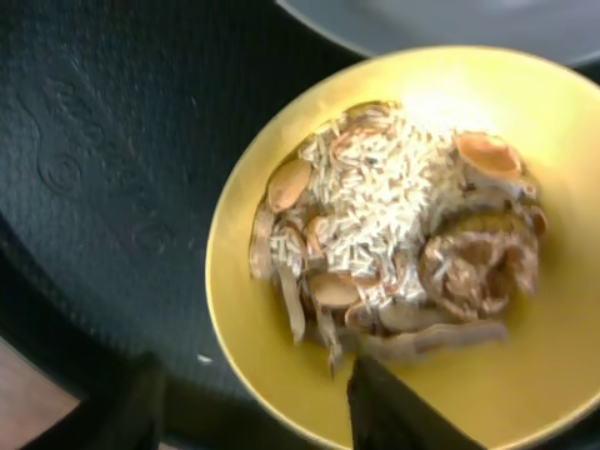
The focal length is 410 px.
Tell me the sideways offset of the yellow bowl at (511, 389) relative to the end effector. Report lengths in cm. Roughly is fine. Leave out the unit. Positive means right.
8

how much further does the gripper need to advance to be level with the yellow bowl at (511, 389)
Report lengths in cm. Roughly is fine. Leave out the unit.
2

